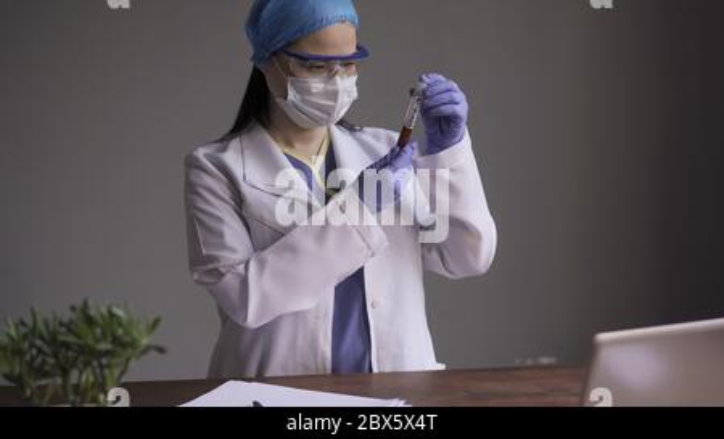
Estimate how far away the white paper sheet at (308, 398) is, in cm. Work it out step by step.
Opposite edges: (178, 405), (409, 405)
Physical size ≈ 32.4 cm
Apparent size = 409 − 178 = 231 px
Focal length ≈ 1400 px
Depth = focal length × physical size ÷ apparent size = 1400 × 32.4 ÷ 231 = 196.4 cm
